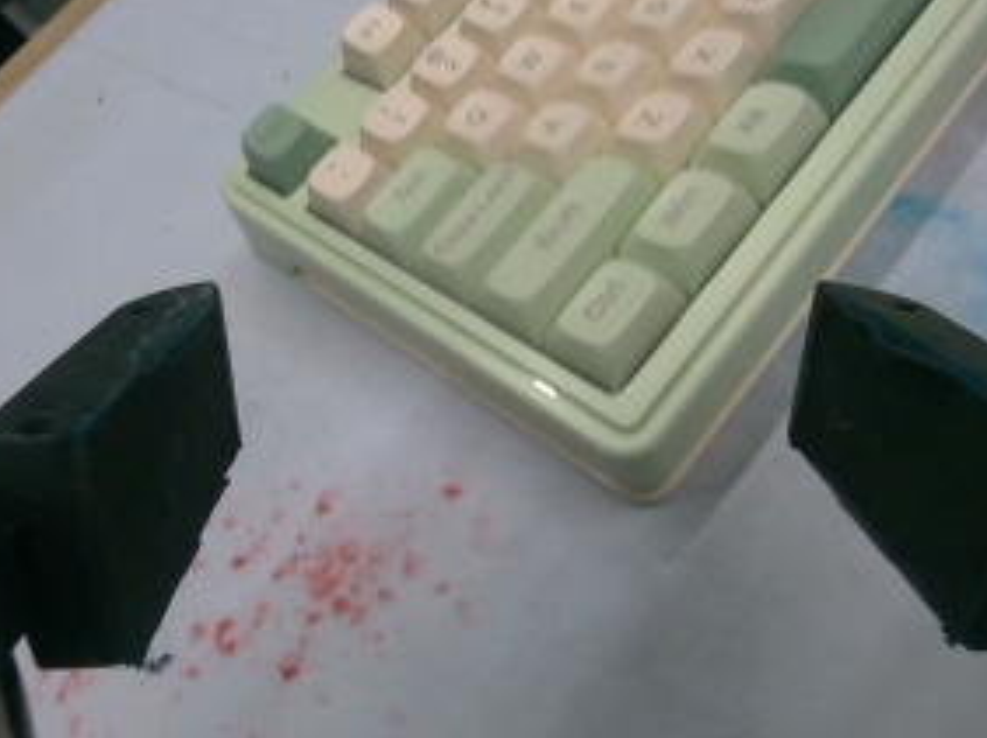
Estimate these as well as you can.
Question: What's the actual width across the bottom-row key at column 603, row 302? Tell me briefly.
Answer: I'd put it at 0.017 m.

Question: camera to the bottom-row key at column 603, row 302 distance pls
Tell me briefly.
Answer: 0.138 m, roughly.

